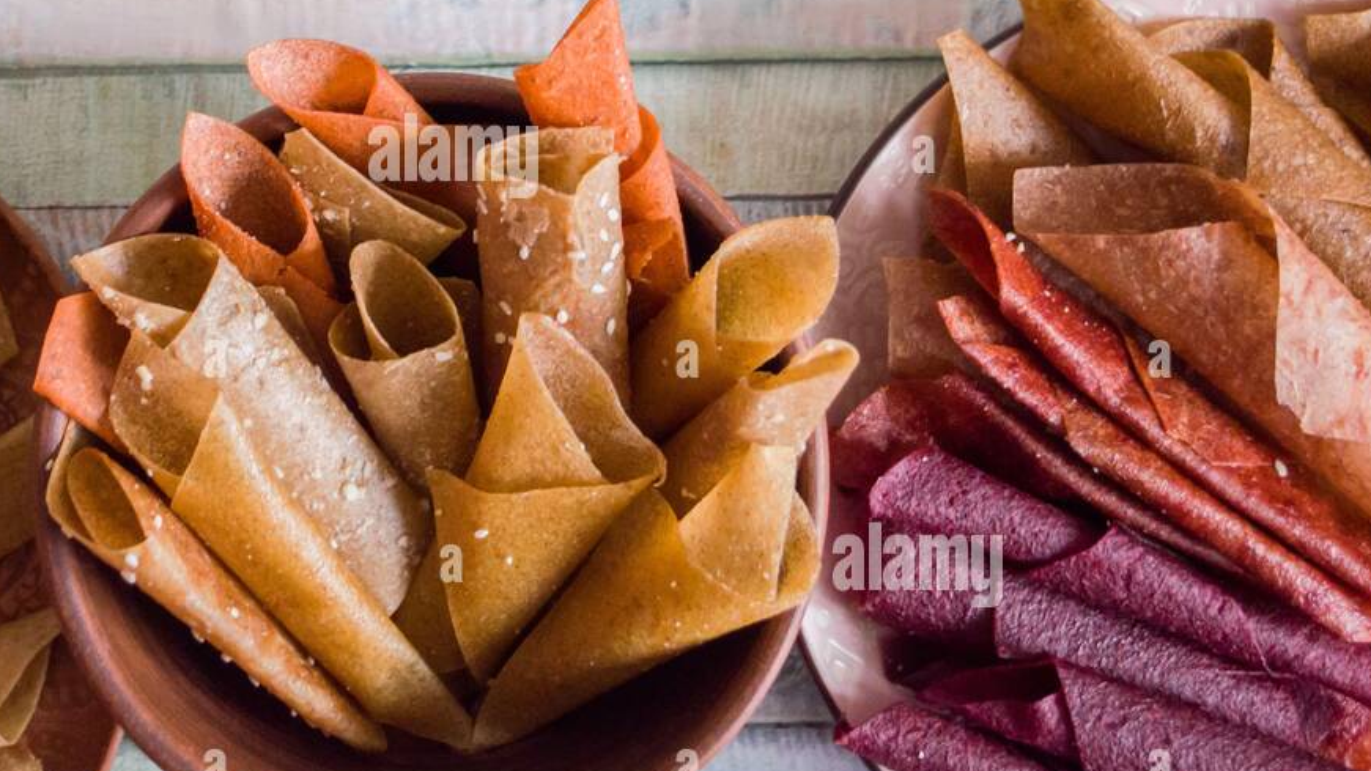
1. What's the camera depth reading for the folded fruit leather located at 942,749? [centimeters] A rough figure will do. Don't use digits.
Fifty-six centimetres
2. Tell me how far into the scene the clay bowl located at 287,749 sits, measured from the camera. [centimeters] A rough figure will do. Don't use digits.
Fifty-one centimetres
